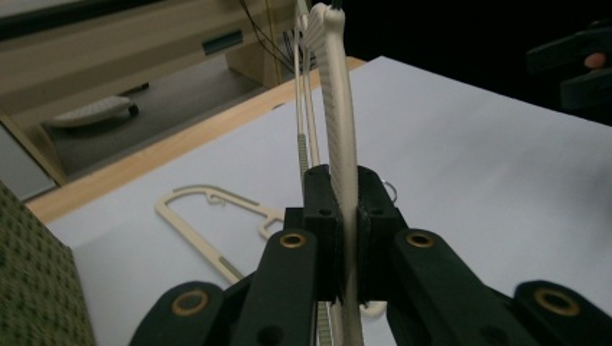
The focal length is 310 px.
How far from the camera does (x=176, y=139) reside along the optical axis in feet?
1.73

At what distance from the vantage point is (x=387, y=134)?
0.46 metres

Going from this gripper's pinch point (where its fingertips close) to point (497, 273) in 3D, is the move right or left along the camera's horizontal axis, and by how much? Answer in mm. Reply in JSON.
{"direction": "right", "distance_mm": 168}

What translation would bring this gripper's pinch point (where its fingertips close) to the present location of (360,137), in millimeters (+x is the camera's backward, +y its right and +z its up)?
(-345, 69, 60)

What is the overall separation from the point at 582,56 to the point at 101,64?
4.715 ft

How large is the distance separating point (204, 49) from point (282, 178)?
4.158 ft

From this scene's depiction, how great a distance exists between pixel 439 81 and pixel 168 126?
1.47 meters

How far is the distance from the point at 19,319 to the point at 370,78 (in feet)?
1.84

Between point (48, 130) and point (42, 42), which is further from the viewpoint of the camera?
point (48, 130)

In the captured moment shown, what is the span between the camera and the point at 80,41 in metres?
1.14

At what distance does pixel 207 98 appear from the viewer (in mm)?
1841

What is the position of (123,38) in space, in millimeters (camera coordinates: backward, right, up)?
(-1216, -716, 530)

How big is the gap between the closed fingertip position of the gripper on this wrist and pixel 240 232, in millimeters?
256

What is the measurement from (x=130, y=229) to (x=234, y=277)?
154 millimetres

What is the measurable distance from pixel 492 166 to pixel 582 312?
0.39 metres

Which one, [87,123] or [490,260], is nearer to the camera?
[490,260]

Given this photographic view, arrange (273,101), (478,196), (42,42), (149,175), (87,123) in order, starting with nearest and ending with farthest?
1. (478,196)
2. (149,175)
3. (273,101)
4. (42,42)
5. (87,123)

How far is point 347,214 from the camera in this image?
0.09m

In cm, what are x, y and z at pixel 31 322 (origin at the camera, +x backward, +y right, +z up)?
(-19.8, -17.5, -9.5)

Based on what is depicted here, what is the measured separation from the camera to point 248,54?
181.8 centimetres

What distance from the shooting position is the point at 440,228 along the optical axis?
0.33 m

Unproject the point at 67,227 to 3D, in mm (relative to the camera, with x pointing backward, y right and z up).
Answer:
(-376, -290, -65)

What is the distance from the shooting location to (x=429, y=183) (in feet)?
1.25

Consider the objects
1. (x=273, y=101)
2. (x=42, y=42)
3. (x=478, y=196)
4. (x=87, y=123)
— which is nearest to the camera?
(x=478, y=196)

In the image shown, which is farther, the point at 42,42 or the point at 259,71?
the point at 259,71

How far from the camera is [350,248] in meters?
0.08

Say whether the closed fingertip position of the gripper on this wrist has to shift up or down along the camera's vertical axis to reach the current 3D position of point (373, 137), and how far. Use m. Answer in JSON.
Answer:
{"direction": "up", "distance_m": 0.059}
